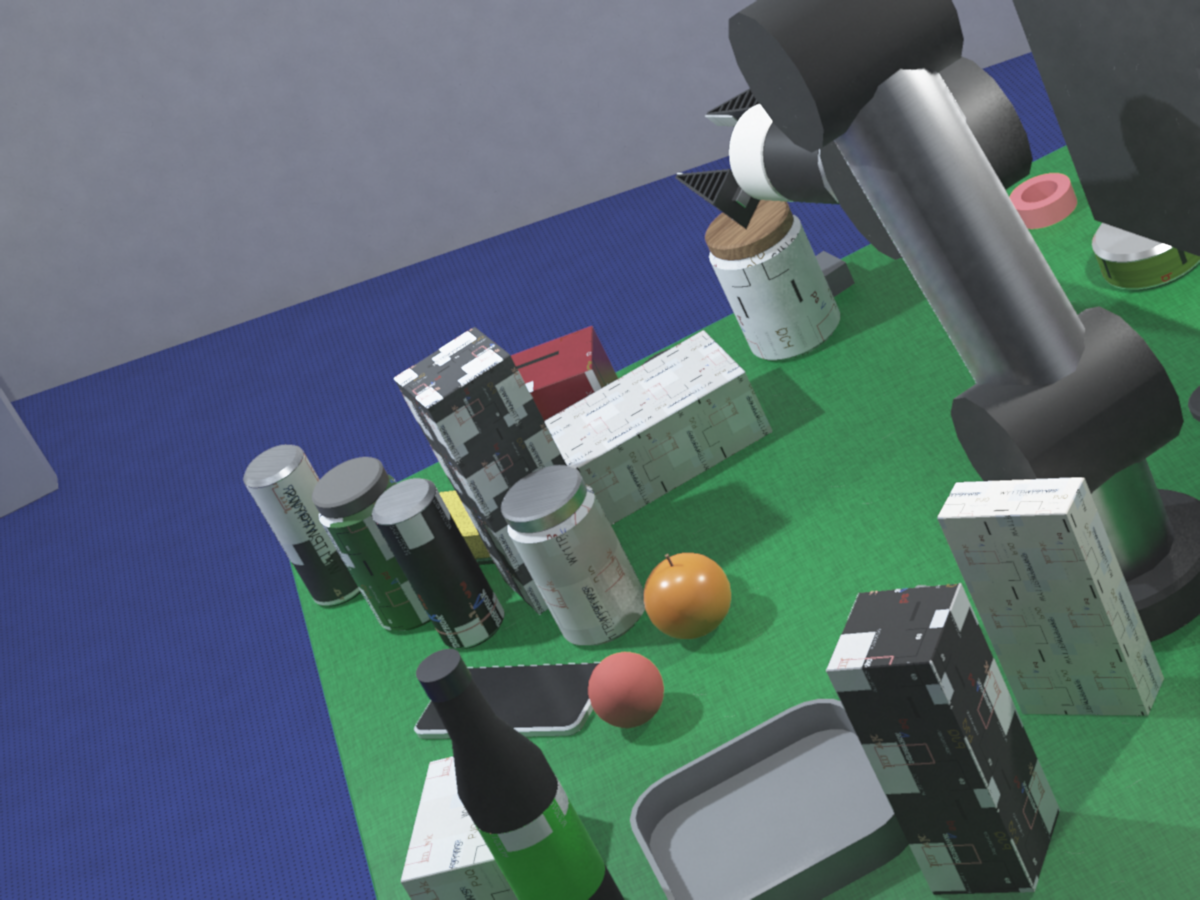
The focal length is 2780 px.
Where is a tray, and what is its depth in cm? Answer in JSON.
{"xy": [770, 813], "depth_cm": 182.9}
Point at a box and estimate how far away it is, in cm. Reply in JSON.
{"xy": [660, 425], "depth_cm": 217.6}
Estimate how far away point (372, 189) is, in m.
4.87
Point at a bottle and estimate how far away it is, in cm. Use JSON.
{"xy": [513, 794], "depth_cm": 172.4}
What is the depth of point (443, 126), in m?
4.79
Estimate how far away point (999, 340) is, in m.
1.75
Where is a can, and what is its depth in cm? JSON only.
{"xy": [299, 522], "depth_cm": 222.2}
